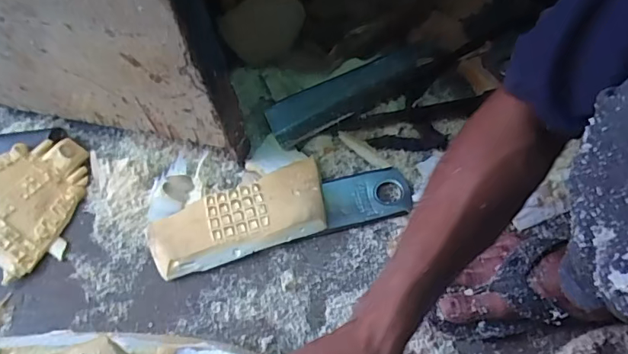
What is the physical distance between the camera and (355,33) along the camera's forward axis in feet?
2.360

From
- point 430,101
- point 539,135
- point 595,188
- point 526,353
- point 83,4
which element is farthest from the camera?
point 430,101

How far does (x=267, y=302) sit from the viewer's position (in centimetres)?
58.0

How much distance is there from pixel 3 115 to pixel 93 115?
7.72 inches

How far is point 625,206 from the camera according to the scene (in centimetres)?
22.2

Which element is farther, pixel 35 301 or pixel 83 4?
pixel 35 301

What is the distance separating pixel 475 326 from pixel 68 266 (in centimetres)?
50.8

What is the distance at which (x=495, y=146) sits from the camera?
0.362 m

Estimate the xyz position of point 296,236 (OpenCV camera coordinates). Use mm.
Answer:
(-22, 76, 615)

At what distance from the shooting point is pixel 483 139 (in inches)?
14.60

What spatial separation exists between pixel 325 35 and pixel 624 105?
25.36 inches

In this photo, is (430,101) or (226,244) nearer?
(226,244)

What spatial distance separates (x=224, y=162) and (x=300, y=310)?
243mm

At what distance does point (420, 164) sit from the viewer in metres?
0.671

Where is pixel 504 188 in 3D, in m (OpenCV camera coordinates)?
(0.143, 0.009, 0.364)

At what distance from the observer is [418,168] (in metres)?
0.669

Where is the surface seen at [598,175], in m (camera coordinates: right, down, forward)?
(0.137, -0.001, 0.234)

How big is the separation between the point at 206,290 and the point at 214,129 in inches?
7.92

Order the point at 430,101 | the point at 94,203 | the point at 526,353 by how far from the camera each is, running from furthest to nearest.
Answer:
the point at 430,101, the point at 94,203, the point at 526,353

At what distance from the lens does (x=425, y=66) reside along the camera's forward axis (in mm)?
754

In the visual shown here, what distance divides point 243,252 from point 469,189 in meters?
0.334

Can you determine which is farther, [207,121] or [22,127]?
[22,127]

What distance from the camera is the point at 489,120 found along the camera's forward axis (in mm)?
377
